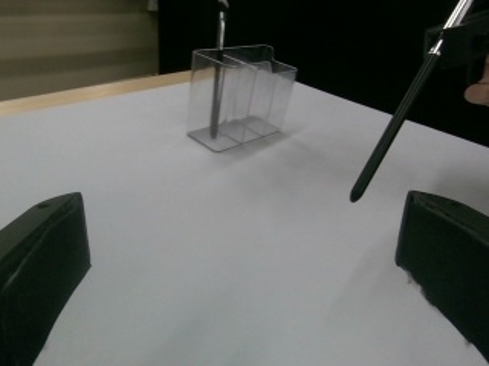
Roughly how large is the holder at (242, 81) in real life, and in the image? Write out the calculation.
Real size ~ 11.8 cm
Edge pixels: (242, 46), (242, 142)
Size in pixels = 142 - 46 = 96 px
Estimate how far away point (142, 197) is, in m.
0.299
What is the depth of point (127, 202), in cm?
29.1
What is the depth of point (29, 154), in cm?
33.1
